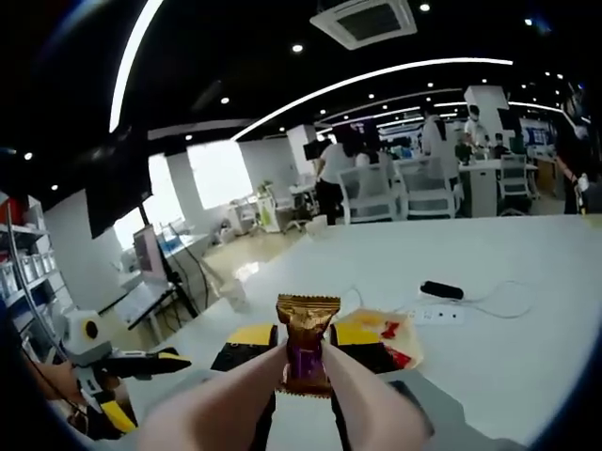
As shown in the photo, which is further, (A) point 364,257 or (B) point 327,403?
(A) point 364,257

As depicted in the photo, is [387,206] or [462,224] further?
[387,206]

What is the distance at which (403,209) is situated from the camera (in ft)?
5.462

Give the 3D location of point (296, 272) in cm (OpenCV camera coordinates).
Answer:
(-2.8, 14.4, 72.2)

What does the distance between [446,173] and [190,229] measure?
4752mm

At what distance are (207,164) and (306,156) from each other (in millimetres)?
2582

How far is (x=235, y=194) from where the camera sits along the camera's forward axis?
4.997 metres

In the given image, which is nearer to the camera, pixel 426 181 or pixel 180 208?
pixel 426 181

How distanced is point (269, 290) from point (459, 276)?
0.586m

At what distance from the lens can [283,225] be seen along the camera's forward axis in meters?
3.915

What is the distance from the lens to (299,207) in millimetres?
3782

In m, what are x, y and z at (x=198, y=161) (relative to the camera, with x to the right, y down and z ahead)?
(-2.656, -1.794, 4.250)

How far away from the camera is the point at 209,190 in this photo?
4490 millimetres

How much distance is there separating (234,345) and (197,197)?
4.969 meters

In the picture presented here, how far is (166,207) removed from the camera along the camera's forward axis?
368.2cm

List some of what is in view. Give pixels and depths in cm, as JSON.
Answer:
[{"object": "brown-and-purple snack packet", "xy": [307, 346], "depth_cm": 10.2}]

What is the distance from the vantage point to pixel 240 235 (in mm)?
4591

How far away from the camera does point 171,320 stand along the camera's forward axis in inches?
70.78
